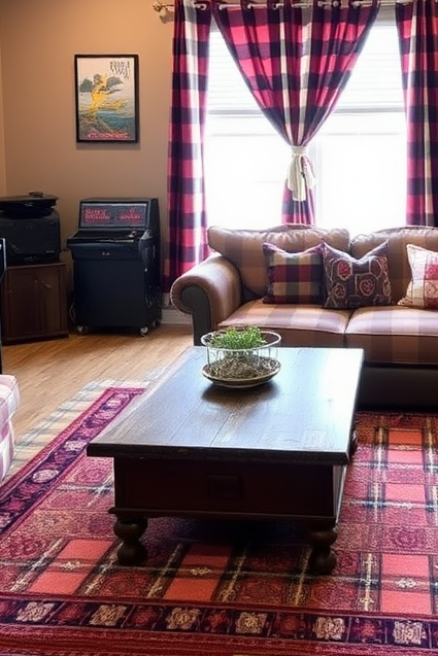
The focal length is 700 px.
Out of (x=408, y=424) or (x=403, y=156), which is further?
(x=403, y=156)

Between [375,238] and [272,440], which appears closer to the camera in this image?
[272,440]

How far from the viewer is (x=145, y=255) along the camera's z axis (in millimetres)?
4874

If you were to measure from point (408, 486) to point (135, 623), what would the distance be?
3.79 ft

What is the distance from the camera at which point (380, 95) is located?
4.45 meters

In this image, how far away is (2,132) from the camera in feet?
17.1

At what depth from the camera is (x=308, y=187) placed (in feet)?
15.2

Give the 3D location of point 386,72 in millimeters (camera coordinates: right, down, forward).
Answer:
(1118, -1714, 4393)

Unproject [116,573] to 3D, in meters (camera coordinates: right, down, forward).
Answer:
(-0.30, 0.74, 2.45)

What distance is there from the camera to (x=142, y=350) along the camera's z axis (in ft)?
15.4

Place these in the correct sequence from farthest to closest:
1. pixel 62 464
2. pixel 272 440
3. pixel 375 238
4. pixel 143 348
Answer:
pixel 143 348
pixel 375 238
pixel 62 464
pixel 272 440

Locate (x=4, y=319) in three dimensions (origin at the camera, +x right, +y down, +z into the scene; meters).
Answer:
(-1.38, -0.10, 4.96)

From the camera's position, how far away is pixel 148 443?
2.29 m

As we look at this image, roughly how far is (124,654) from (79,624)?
200 mm

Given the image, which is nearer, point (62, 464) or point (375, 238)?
point (62, 464)

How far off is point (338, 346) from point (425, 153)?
1594mm

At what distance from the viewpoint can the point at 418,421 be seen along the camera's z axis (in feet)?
11.2

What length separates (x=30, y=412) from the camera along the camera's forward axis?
3.80 metres

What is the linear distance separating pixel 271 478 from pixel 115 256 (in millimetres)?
2824

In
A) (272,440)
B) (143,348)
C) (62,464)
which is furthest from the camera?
(143,348)

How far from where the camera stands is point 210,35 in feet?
15.2

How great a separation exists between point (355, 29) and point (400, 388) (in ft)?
7.80

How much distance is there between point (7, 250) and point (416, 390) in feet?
9.43
